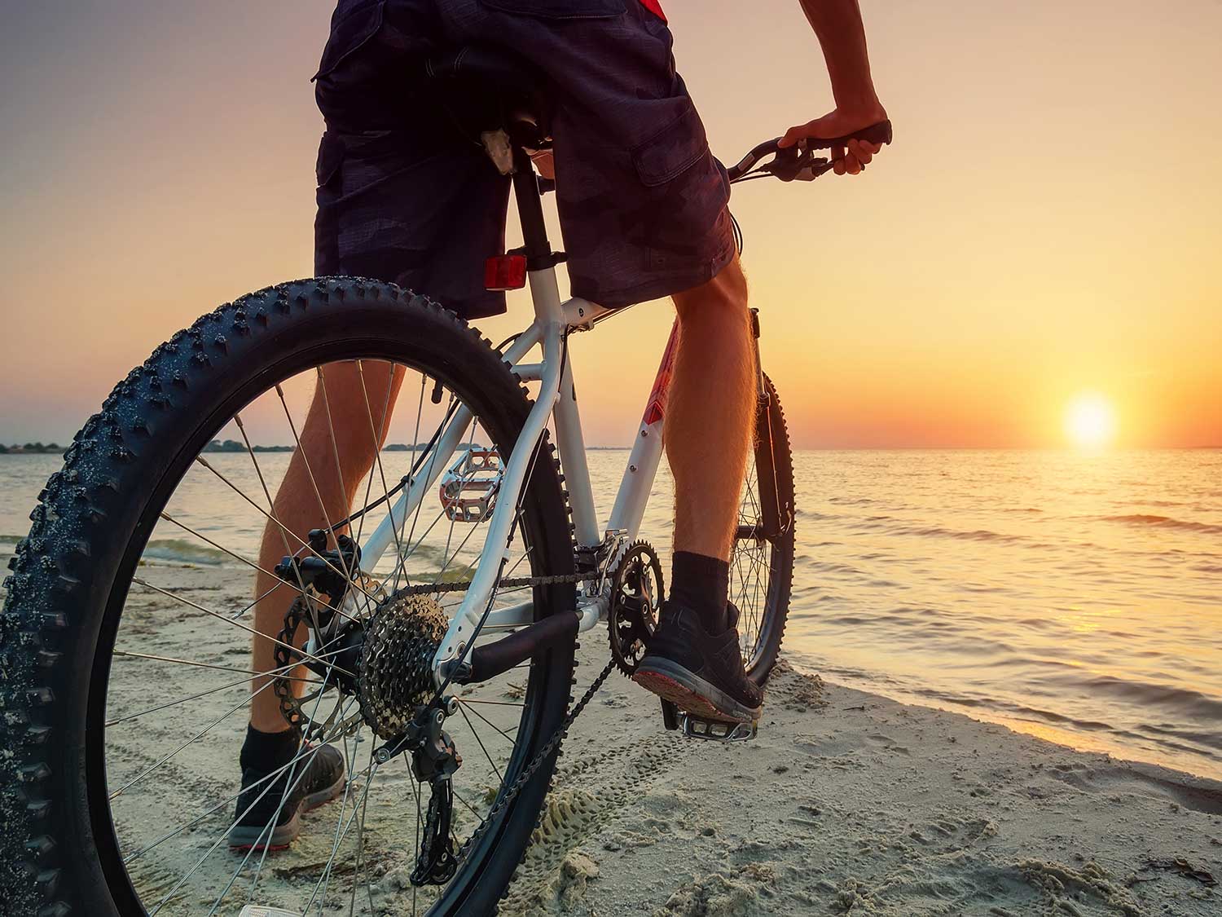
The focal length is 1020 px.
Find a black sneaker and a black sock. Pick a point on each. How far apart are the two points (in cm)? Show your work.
Black sneaker: at (699, 667), depth: about 132.8 cm
Black sock: at (701, 587), depth: about 134.8 cm
Offset across the image: about 10.3 cm
Depth offset = 134.8 - 132.8 = 2.0 cm
Distance = sqrt(offset across the image^2 + depth offset^2) = sqrt(10.3^2 + 2.0^2) = 10.5 cm
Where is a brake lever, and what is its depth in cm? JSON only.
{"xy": [797, 164], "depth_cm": 158.8}
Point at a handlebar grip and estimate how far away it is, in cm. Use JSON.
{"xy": [862, 134], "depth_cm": 151.1}
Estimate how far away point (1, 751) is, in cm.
78.3
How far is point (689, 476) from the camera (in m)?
1.389
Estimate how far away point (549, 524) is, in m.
1.295
